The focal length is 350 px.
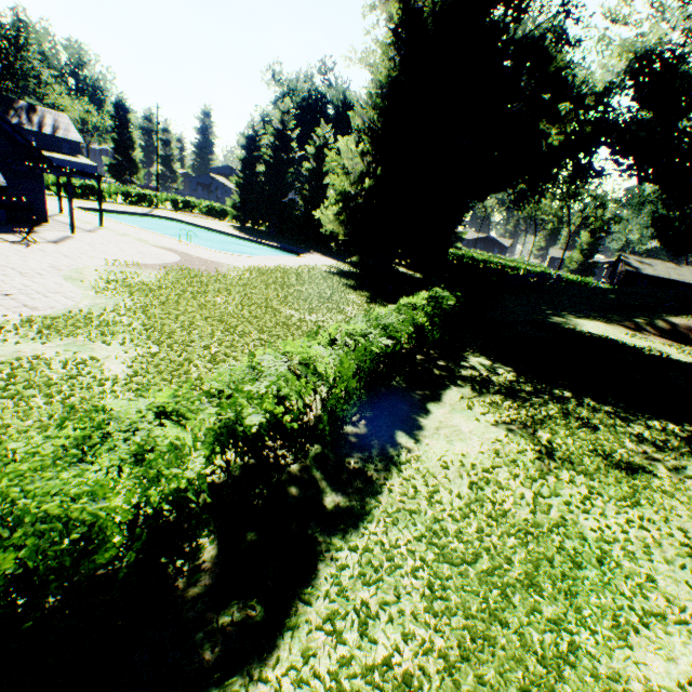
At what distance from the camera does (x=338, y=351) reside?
19.3ft

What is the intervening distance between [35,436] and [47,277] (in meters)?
12.1

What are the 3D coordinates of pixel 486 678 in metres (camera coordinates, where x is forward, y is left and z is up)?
(3.04, -1.23, -2.92)

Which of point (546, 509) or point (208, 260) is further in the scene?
point (208, 260)

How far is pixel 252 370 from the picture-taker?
4746 mm

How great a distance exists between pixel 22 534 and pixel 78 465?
744mm

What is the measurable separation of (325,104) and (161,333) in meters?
57.1

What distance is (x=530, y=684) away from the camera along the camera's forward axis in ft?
9.78

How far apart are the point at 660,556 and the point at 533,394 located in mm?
5476

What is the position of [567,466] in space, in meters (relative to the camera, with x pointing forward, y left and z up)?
(6.14, -3.93, -2.14)

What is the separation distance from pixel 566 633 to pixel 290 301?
43.3 ft

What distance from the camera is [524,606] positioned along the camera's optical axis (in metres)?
3.66

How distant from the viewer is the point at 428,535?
4.47 meters

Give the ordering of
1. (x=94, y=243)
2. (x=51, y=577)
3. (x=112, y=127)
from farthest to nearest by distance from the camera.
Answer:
(x=112, y=127) > (x=94, y=243) > (x=51, y=577)

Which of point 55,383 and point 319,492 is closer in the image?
point 319,492

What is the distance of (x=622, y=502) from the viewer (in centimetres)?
549

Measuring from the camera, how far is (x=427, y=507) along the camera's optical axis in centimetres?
497

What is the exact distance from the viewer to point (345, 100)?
5291 centimetres

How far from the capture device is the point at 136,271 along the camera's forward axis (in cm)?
1438

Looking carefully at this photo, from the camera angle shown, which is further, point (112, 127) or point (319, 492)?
point (112, 127)

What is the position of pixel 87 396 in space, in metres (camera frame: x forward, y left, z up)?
(6.21, 4.65, -0.90)

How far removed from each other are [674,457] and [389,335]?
608cm

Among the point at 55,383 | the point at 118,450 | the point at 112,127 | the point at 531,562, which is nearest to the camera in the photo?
the point at 118,450
